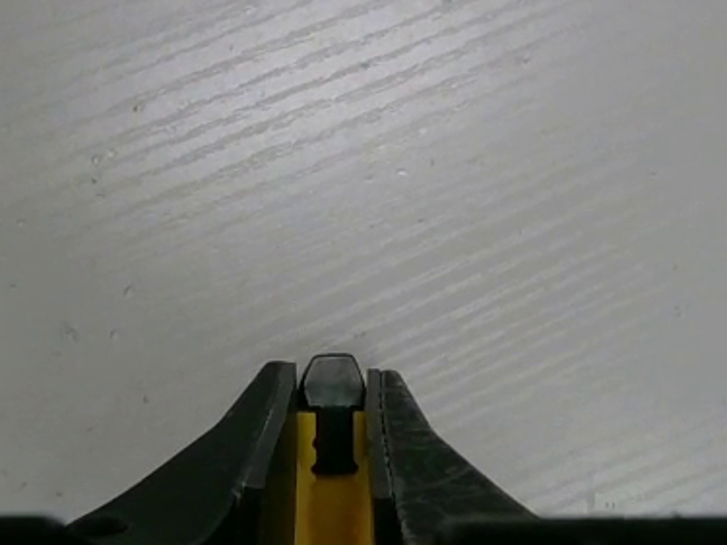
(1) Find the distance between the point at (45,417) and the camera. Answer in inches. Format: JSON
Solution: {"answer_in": 5.7}
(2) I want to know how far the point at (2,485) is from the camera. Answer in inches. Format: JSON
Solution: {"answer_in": 5.6}
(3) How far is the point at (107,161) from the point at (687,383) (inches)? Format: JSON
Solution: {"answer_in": 5.0}
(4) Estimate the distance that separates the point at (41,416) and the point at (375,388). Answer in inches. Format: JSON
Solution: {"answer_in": 2.6}
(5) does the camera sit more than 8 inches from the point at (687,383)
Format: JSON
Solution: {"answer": false}
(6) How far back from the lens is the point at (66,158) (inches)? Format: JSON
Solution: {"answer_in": 5.8}
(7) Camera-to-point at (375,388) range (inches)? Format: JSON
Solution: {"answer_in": 5.0}
